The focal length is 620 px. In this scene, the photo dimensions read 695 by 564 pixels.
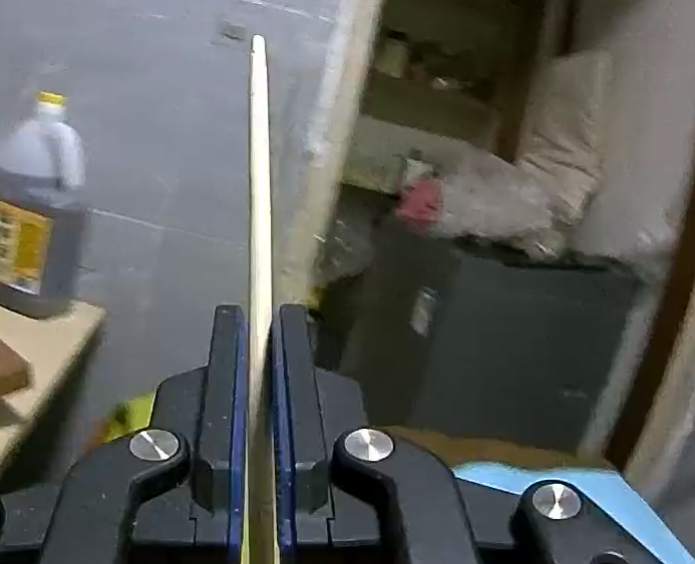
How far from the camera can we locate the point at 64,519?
65 mm

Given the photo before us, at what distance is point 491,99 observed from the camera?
2084mm

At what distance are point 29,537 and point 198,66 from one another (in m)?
0.703

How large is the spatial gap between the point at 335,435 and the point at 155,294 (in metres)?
0.706

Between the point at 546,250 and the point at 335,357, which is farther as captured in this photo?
the point at 335,357

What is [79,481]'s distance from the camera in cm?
7.3

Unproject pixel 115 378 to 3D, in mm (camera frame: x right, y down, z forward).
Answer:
(-301, 136, 773)

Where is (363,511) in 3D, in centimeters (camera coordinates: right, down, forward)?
(0.3, 3.1, 7.9)

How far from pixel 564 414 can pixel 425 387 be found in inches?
15.06

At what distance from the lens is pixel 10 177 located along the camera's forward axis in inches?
24.01

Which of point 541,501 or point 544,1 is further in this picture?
point 544,1

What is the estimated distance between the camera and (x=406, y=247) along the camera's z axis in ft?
4.812

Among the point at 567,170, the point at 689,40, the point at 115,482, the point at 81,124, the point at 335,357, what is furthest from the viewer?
the point at 335,357

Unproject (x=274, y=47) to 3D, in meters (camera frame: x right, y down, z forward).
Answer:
(-0.085, -0.282, 0.703)

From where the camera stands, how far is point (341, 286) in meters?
1.834

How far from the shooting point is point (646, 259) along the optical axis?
4.323ft

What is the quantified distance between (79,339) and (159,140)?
0.258 metres

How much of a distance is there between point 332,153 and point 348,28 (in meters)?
0.160

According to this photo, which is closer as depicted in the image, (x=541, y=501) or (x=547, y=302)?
(x=541, y=501)

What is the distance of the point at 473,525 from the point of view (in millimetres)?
78

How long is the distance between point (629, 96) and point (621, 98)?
34 millimetres

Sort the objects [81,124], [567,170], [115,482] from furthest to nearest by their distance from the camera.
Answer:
[567,170], [81,124], [115,482]

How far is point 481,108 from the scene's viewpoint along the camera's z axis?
209.5 cm
